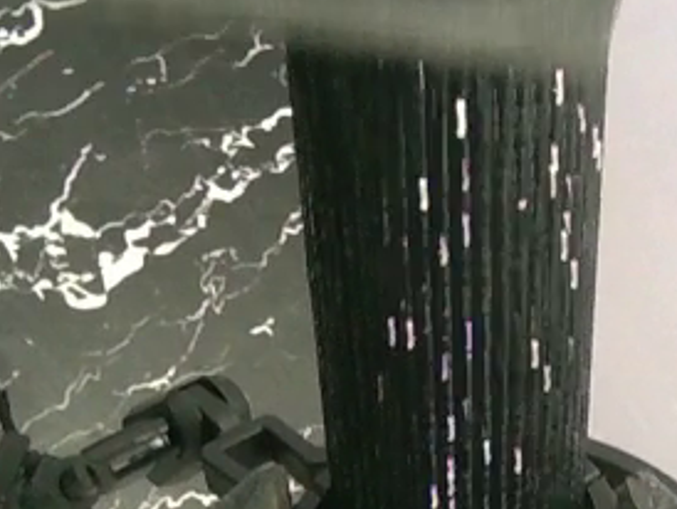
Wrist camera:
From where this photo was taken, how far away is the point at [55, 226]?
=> About 21.0 inches.
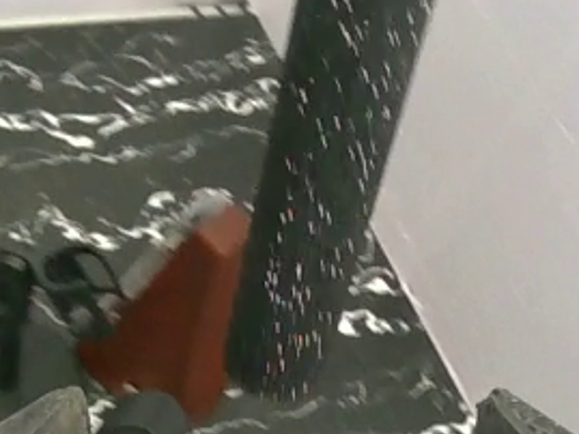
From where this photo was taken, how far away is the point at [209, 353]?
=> About 22.7 inches.
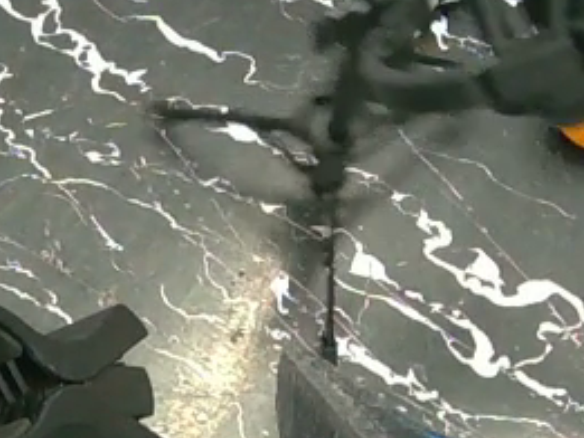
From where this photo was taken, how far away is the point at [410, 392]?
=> About 18.6 inches.
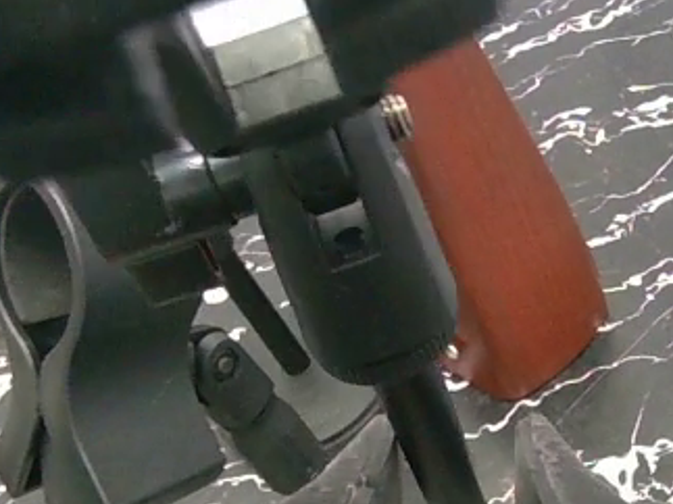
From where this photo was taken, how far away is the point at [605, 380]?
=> About 16.3 inches.
